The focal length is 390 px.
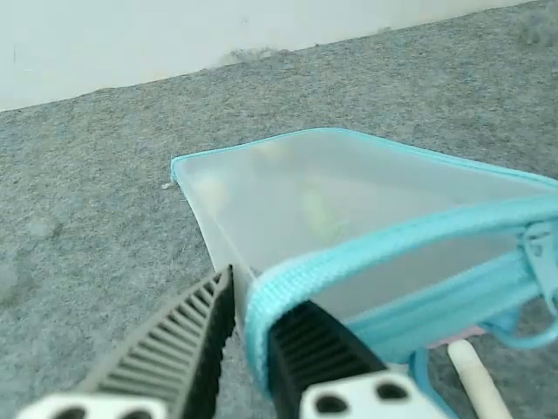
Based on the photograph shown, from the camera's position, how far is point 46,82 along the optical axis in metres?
0.399

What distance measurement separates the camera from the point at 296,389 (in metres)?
0.081

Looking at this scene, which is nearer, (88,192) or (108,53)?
(88,192)

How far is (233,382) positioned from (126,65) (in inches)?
13.40

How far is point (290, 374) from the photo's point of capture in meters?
0.086

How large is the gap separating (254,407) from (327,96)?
0.266 meters

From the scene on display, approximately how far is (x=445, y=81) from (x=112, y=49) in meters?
0.316

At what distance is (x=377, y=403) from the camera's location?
0.238 feet

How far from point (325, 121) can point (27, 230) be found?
242mm

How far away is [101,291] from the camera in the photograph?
237mm

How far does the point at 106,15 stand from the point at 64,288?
263mm

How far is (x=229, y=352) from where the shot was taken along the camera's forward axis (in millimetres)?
200

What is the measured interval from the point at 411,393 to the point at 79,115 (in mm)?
404

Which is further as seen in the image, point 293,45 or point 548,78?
point 293,45

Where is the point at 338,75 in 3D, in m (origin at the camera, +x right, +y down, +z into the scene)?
(0.059, -0.129, 0.379)

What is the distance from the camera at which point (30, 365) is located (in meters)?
0.210

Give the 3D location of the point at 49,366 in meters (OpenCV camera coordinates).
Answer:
(-0.120, 0.082, 0.208)

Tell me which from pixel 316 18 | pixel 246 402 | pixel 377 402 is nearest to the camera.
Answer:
pixel 377 402

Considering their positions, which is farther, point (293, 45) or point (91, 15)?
point (293, 45)

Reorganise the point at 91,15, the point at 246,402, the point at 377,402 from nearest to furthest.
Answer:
the point at 377,402 → the point at 246,402 → the point at 91,15

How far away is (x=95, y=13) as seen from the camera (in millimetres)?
365

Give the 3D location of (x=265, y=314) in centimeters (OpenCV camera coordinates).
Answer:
(-0.3, 2.7, 10.2)

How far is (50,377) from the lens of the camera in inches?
8.01
